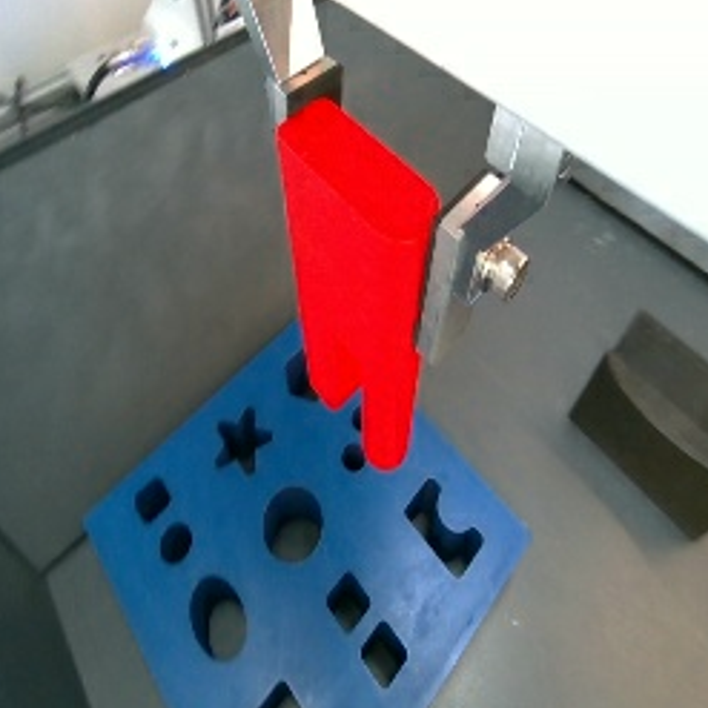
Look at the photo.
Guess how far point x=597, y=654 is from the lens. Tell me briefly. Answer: 13.0 inches.
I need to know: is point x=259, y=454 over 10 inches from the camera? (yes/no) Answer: yes
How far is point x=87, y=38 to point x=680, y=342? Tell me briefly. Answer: Roughly 36.2 inches in a straight line.
